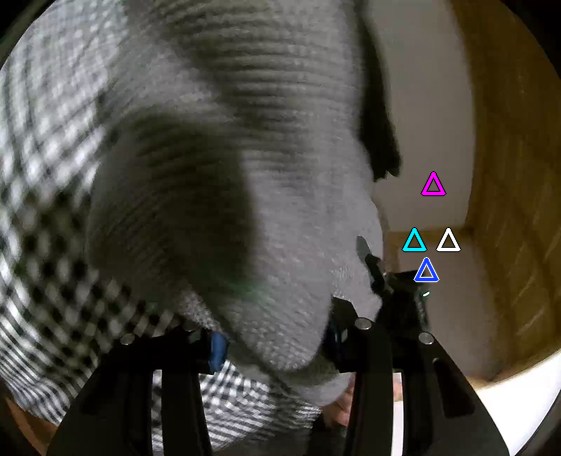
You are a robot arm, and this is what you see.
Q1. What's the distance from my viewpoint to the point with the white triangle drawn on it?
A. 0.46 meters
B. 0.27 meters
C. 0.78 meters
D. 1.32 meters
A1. D. 1.32 meters

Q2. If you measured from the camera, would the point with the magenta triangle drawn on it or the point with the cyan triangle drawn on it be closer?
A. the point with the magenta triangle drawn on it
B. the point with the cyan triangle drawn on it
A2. A. the point with the magenta triangle drawn on it

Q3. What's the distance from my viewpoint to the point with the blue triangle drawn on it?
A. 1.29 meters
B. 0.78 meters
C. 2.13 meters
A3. A. 1.29 meters

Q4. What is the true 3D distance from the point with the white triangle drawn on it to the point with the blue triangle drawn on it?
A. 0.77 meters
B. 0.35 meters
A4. B. 0.35 meters

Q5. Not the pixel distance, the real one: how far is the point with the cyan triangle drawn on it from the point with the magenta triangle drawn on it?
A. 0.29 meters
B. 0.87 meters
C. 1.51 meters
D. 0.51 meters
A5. D. 0.51 meters

